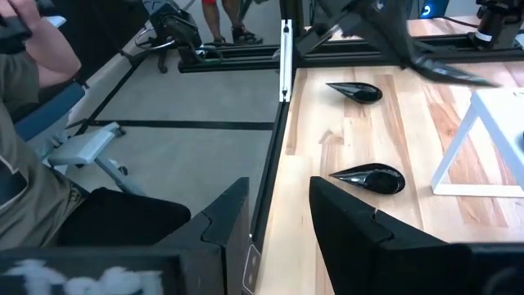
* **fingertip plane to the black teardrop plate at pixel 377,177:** 0.21m.
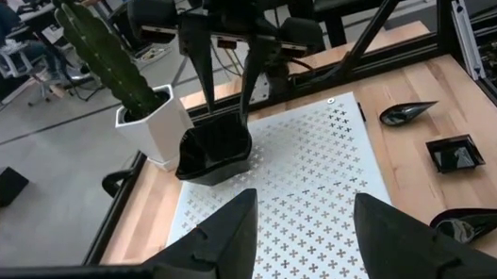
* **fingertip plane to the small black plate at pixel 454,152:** 0.32m.
